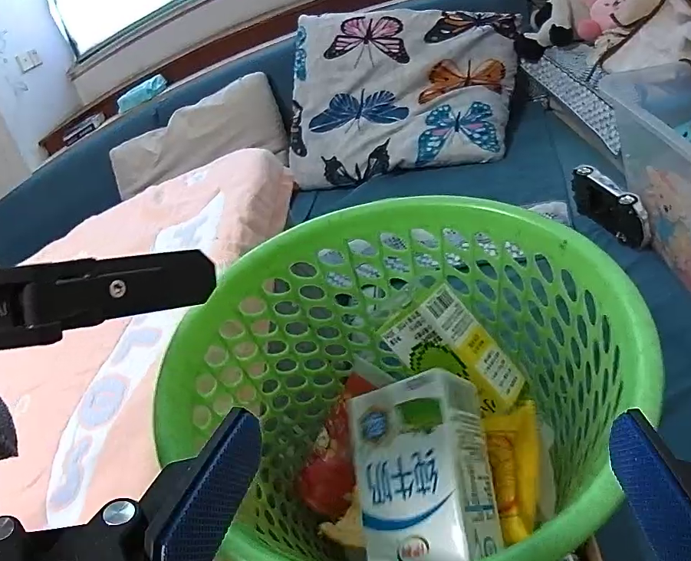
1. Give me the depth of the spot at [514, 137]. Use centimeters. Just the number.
105.7
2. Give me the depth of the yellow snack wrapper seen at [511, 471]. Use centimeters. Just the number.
23.7
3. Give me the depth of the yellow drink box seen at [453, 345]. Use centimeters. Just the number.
31.1
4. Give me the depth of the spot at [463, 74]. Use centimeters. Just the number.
107.7
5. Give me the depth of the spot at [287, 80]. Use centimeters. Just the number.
125.1
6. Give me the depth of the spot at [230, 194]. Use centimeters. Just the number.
54.0
